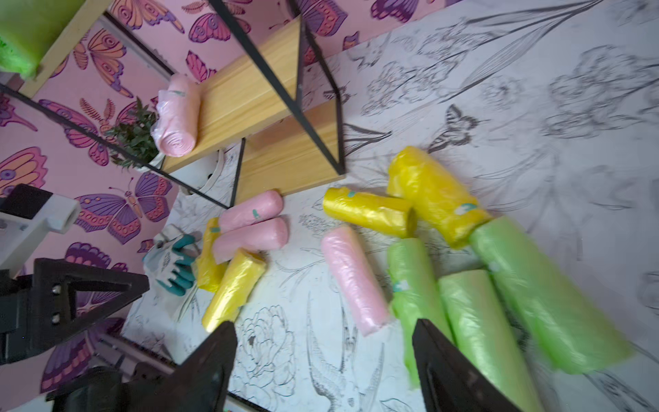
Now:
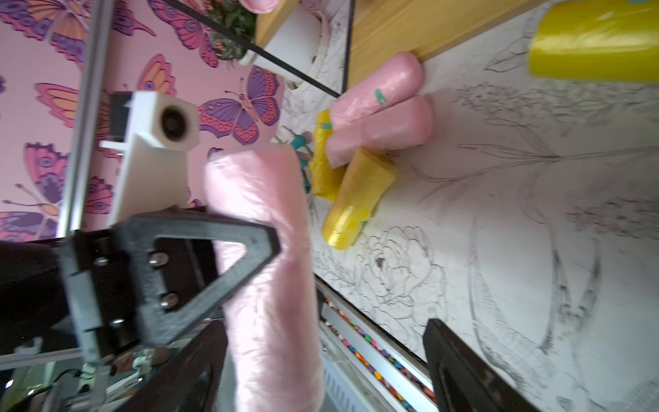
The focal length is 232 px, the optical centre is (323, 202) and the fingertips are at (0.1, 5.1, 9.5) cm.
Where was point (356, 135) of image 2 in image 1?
[238, 239]
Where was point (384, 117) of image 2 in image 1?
[257, 228]
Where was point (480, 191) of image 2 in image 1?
[311, 277]
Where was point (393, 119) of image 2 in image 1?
[263, 230]
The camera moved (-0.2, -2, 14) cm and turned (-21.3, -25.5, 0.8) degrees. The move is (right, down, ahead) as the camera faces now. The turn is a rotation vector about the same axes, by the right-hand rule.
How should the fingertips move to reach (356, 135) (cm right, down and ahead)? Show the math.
Match in image 1: (238, 239)
Lens distortion: small, but non-square pixels can throw off triangulation
Depth by eye ≈ 31.3 cm
Right of the camera ≈ 4.5 cm
Down from the camera ≈ -8.4 cm
From the fingertips = (right, down, depth) − fingertips = (4.5, -8.4, 31.3) − (0.1, 5.1, 9.5) = (4.4, -13.5, 21.8) cm
Between the fingers? no
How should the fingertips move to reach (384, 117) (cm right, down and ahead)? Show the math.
Match in image 1: (257, 228)
Lens distortion: small, but non-square pixels can throw off triangulation
Depth by eye ≈ 28.4 cm
Right of the camera ≈ 7.4 cm
Down from the camera ≈ -9.6 cm
From the fingertips = (right, down, depth) − fingertips = (7.4, -9.6, 28.4) − (0.1, 5.1, 9.5) = (7.3, -14.7, 18.9) cm
Between the fingers? no
